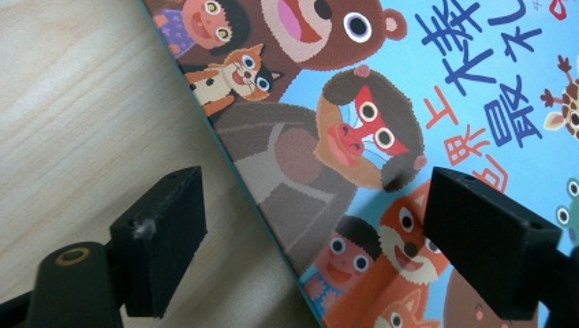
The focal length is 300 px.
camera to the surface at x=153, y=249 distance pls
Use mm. 62 mm
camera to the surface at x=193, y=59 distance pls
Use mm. 90 mm
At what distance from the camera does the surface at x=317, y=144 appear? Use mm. 97 mm
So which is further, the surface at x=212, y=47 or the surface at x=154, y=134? the surface at x=154, y=134
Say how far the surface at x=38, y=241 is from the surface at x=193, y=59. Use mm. 84 mm
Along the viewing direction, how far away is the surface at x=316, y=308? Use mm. 88 mm
